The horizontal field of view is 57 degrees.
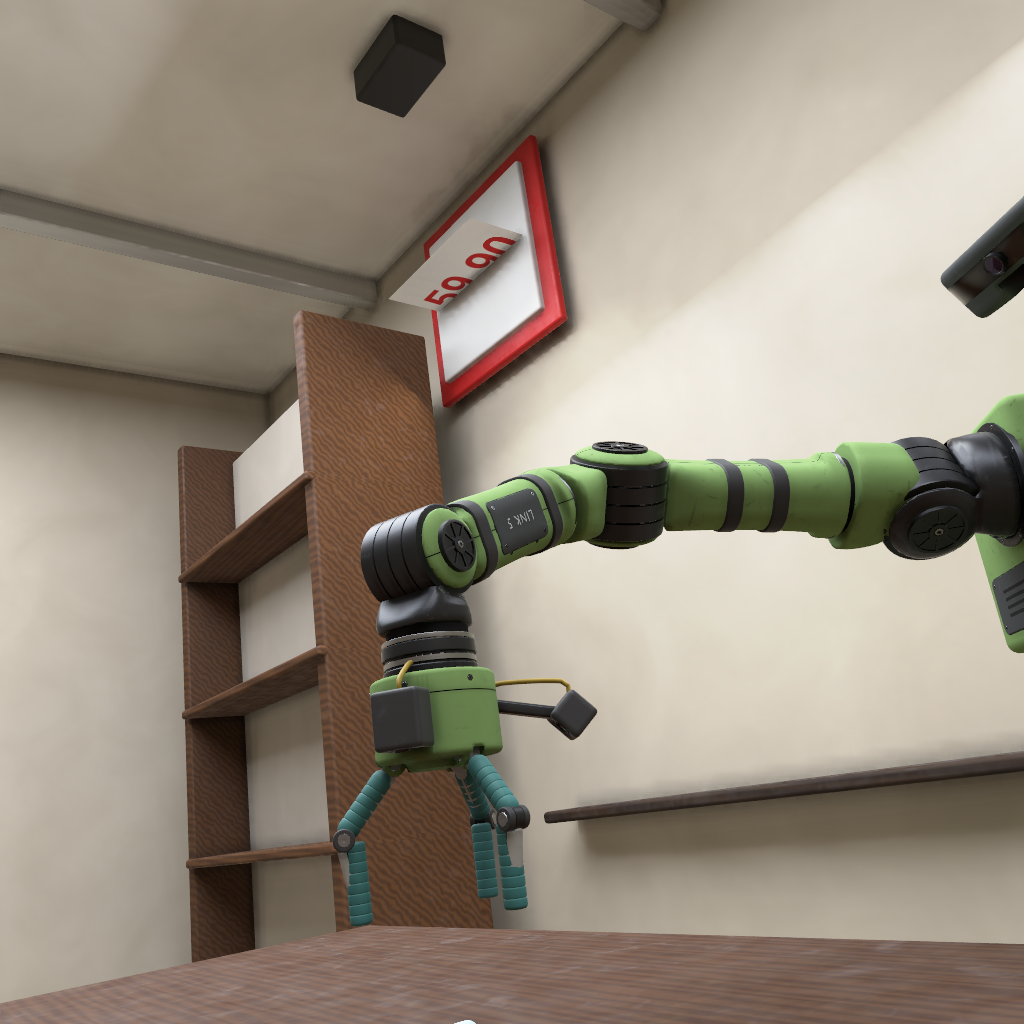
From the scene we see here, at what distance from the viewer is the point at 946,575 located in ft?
5.769

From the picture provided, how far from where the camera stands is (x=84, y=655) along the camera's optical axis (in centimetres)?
366.2

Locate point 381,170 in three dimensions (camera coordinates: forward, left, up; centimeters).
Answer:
(308.6, 43.1, 112.9)

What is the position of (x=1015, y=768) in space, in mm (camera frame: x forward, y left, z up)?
(1519, -820, -418)

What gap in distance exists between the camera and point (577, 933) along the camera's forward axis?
113.5 cm

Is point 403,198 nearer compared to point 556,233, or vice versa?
point 556,233

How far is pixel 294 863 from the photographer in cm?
299.3

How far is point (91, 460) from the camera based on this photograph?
392.3 cm

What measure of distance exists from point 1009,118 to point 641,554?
1.229 meters

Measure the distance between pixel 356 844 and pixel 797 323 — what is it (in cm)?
178.0

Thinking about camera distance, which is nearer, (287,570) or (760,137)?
(760,137)

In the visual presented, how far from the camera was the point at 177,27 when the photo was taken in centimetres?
244.4

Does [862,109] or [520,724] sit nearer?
[862,109]

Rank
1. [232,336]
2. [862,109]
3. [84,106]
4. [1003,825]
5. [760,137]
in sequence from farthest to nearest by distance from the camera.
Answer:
[232,336] → [84,106] → [760,137] → [862,109] → [1003,825]

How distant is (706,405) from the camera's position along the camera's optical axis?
7.448ft

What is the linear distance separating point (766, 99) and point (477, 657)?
5.809 ft

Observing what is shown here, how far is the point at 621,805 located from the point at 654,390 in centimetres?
103.9

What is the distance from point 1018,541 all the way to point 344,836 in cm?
67.9

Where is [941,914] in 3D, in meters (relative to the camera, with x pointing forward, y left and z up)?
(1.717, -0.790, -0.741)

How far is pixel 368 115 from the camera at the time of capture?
2839mm

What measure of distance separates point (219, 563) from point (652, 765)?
1741 mm

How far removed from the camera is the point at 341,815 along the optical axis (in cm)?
236.7

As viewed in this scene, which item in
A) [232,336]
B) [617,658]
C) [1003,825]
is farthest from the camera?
[232,336]
